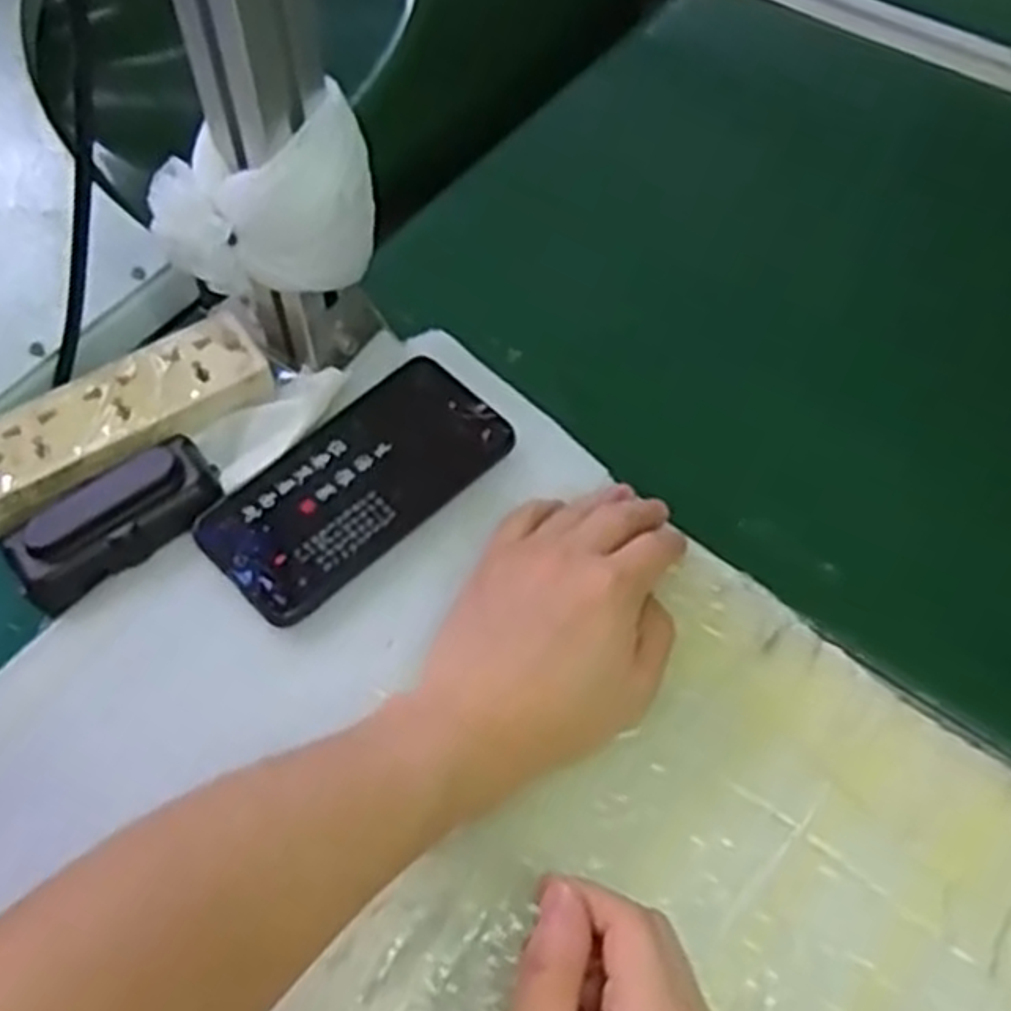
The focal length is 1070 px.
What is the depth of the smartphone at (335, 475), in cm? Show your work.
Edges: (233, 583), (471, 391)
Actual size across the line of sight ≈ 15.1 cm
Apparent size = √((471 − 233)² + (583 − 391)²) = 306 px
Distance = focal length × actual size ÷ apparent size = 1070 × 15.1 ÷ 306 = 52.8 cm
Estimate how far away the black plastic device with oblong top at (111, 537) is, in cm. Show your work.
Edges: (19, 582), (206, 462)
Actual size across the line of sight ≈ 10.9 cm
Apparent size = √((206 − 19)² + (582 − 462)²) = 222 px
Distance = focal length × actual size ÷ apparent size = 1070 × 10.9 ÷ 222 = 52.5 cm
